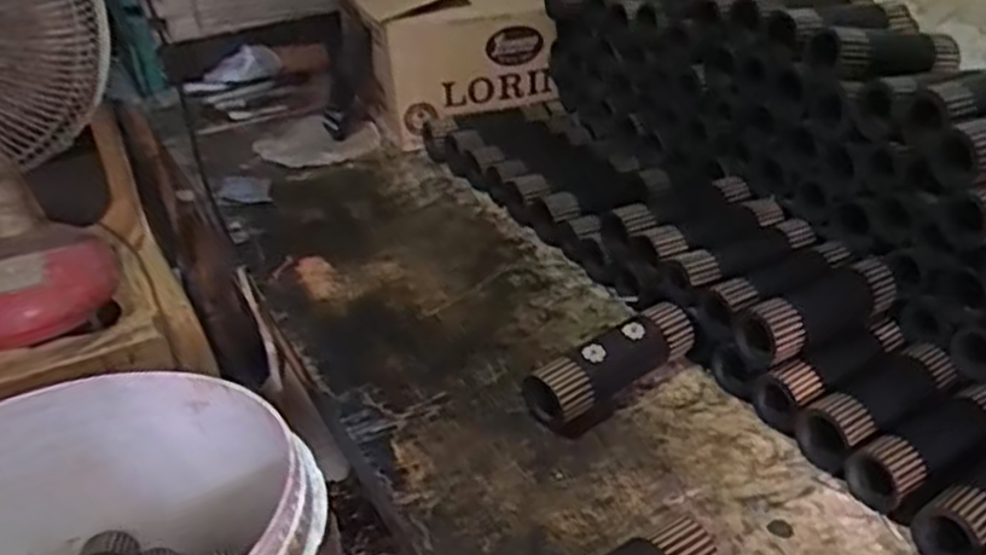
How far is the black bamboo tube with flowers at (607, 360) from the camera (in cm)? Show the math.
Edge pixels: (531, 415), (693, 324)
True size ≈ 17.5 cm
Apparent size = √((693 - 531)² + (415 - 324)²) = 186 px
Focal length ≈ 870 px
Distance = focal length · true size / apparent size = 870 · 17.5 / 186 = 81.9 cm
